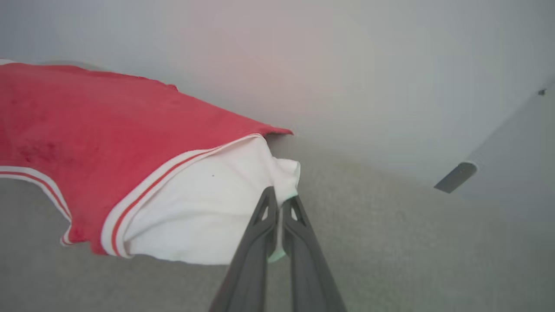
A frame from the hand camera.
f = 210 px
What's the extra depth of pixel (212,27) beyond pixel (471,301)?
221 mm.
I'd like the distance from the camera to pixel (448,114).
337 mm.
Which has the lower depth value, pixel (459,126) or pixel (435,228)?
Pixel (435,228).
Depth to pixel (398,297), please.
188 mm.
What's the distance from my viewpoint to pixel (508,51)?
254 mm.
